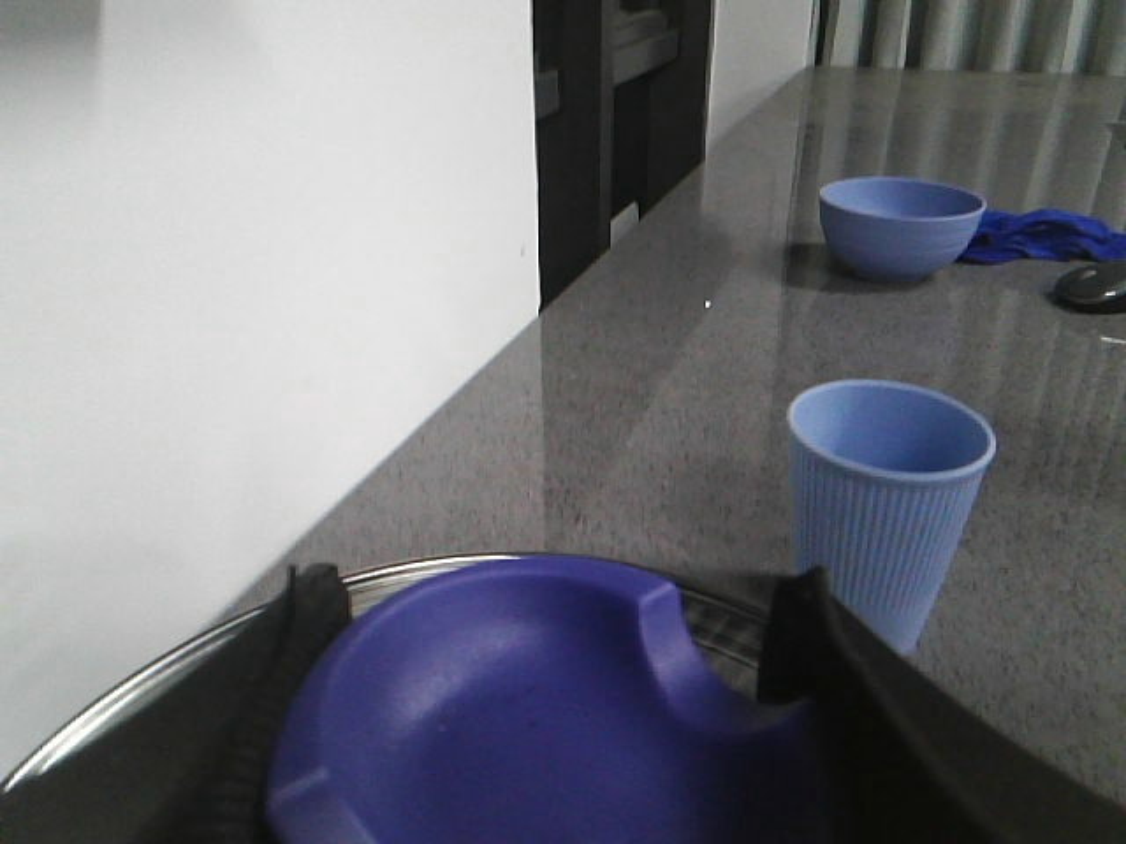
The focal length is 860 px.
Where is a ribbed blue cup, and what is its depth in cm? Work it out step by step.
Position in the image: (885, 502)
Edges: (792, 470), (960, 539)
Size in the image = √((960 - 792)² + (539 - 470)²) = 182 px
Actual size ≈ 7.2 cm
Distance from the camera = focal length · actual size / size in the image = 860 · 7.2 / 182 = 34.0 cm
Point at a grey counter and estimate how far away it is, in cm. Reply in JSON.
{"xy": [651, 387], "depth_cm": 62.9}
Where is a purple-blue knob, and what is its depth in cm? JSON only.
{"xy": [530, 720], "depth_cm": 10.2}
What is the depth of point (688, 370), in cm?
65.4
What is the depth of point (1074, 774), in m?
0.338
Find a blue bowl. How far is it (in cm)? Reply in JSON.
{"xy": [899, 227], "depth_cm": 74.5}
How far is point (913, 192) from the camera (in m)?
0.836
